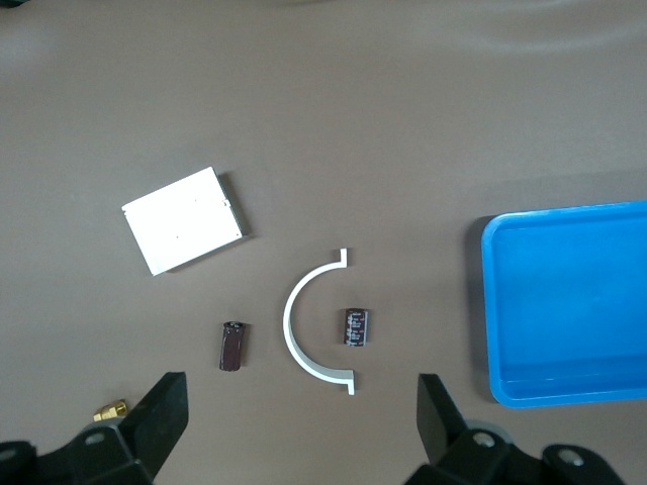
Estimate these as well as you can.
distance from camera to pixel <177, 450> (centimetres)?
approximately 56.5 cm

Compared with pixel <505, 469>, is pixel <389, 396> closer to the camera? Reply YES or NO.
NO

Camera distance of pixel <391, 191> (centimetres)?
approximately 53.7 cm

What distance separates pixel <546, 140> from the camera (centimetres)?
approximately 53.0 cm

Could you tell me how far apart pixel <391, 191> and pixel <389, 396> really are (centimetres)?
approximately 28.9 cm

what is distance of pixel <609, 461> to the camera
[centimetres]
approximately 55.8 cm

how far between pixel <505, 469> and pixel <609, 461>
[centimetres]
approximately 63.8 cm

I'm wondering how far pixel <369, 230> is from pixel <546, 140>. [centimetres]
approximately 27.0 cm

